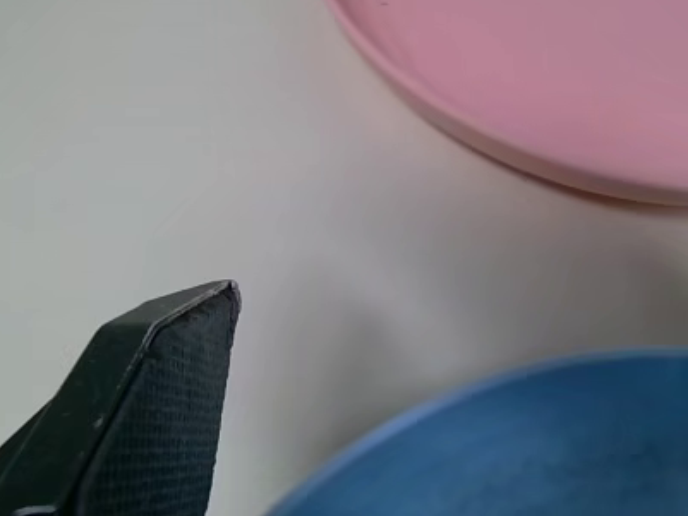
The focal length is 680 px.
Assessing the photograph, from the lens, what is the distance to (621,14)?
205mm

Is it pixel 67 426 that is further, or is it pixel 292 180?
pixel 292 180

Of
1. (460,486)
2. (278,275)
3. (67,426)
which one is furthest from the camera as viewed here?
(278,275)

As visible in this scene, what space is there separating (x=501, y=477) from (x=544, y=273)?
5.7 centimetres

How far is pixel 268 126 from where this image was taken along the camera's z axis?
18.7cm

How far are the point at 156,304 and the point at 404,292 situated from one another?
82 mm

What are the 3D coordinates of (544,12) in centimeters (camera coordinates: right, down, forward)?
(6.2, -7.6, 20.5)

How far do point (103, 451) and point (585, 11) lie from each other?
19.7 centimetres

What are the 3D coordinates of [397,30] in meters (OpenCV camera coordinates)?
(0.016, -0.067, 0.198)

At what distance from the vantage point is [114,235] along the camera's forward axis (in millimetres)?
169

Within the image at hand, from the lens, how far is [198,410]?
0.284 ft

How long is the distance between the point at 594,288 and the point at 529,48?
80 mm

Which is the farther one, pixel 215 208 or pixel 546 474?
pixel 215 208

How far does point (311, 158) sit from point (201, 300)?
9.7 centimetres

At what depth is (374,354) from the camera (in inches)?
5.91

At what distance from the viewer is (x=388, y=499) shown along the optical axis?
0.118m

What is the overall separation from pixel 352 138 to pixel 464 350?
0.223 feet

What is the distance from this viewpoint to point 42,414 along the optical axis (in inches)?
2.68

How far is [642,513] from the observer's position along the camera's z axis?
0.407 ft

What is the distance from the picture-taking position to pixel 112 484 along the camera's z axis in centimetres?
6.5

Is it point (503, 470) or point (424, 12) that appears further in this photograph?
point (424, 12)

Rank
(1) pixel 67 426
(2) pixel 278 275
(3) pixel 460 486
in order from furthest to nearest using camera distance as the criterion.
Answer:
(2) pixel 278 275 → (3) pixel 460 486 → (1) pixel 67 426

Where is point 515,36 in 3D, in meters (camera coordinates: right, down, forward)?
(0.052, -0.067, 0.199)
